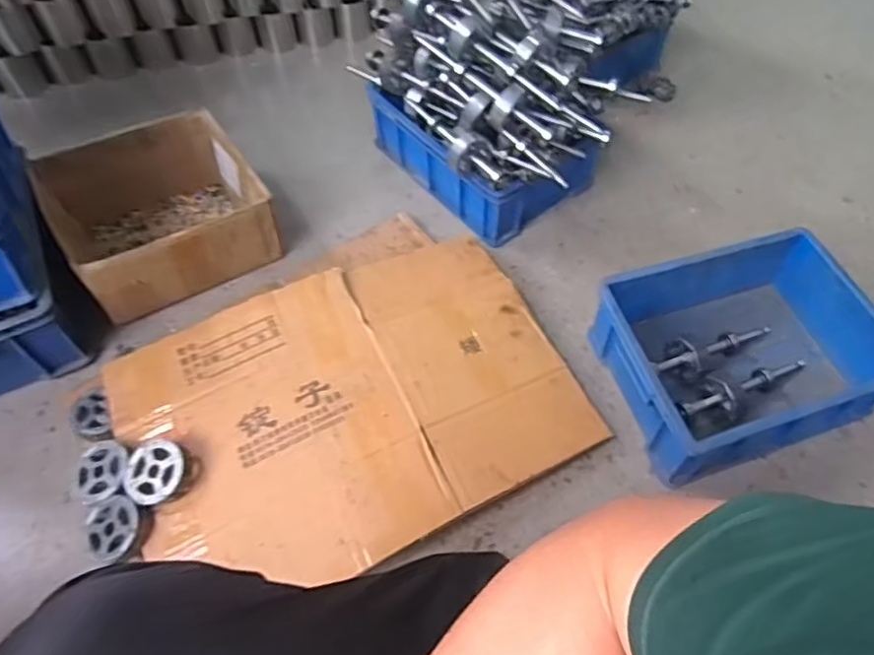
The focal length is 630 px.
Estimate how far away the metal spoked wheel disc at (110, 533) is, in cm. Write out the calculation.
Endpoints: (114, 495), (114, 563)
Real span ~ 8.4 cm
Span in the image = 563 - 495 = 68 px
Depth = focal length * real span / span in the image = 630 * 8.4 / 68 = 77.8 cm
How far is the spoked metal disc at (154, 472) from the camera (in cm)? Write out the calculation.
Endpoints: (154, 439), (154, 506)
Real span ~ 8.7 cm
Span in the image = 506 - 439 = 67 px
Depth = focal length * real span / span in the image = 630 * 8.7 / 67 = 81.8 cm
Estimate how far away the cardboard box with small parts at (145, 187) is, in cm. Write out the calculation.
Endpoints: (63, 253), (256, 173)
Real span ~ 36.9 cm
Span in the image = sqrt((256 - 63)**2 + (253 - 173)**2) = 209 px
Depth = focal length * real span / span in the image = 630 * 36.9 / 209 = 111.2 cm
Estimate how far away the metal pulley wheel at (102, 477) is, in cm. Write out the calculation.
Endpoints: (102, 441), (102, 501)
Real span ~ 7.9 cm
Span in the image = 501 - 441 = 60 px
Depth = focal length * real span / span in the image = 630 * 7.9 / 60 = 83.0 cm
